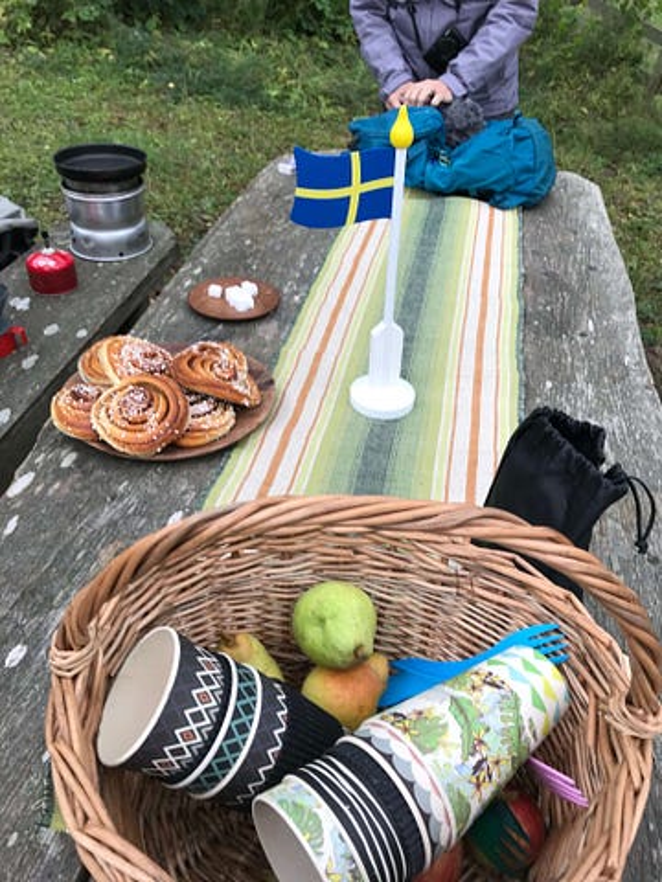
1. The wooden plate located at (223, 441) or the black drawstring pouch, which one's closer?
the black drawstring pouch
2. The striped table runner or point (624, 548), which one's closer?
point (624, 548)
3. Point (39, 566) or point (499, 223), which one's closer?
point (39, 566)
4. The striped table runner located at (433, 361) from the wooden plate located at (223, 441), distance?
about 0.34 meters
